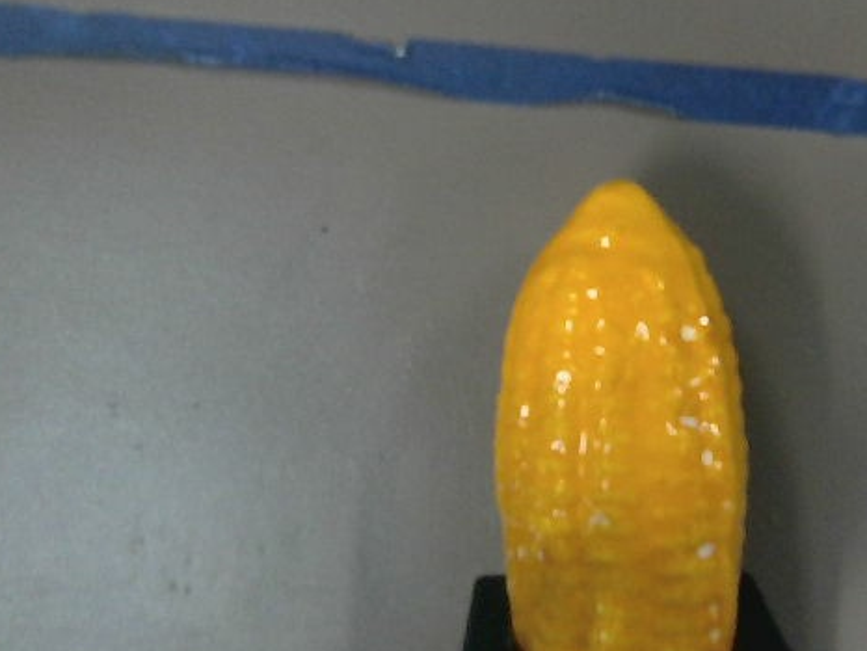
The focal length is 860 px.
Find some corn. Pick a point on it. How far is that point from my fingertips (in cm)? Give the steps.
Where the fingertips would meet: pixel (614, 633), depth ≈ 16.0 cm
Corn: pixel (622, 451), depth ≈ 12.4 cm
Ahead = object depth - fingertip depth = 12.4 - 16.0 = -3.6 cm
Right of the fingertips ≈ -0.1 cm
Down from the fingertips ≈ -4.0 cm
Total distance = √(ahead² + right² + down²) = √((-3.6)² + (-0.1)² + (-4.0)²) = 5.4 cm
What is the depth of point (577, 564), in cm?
12.5
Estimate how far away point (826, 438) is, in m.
0.162
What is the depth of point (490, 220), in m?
0.158
